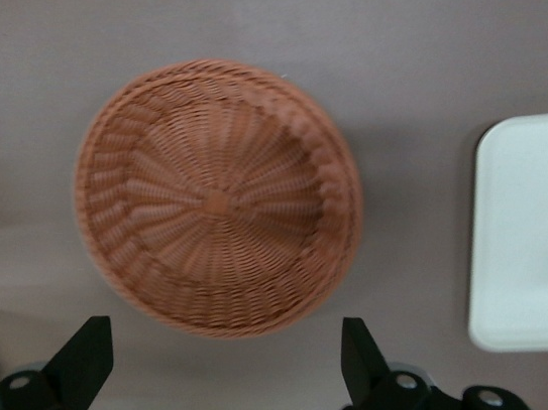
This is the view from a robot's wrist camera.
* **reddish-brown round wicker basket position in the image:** (x=217, y=197)
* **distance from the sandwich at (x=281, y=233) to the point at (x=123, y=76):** Can't see any sandwich.
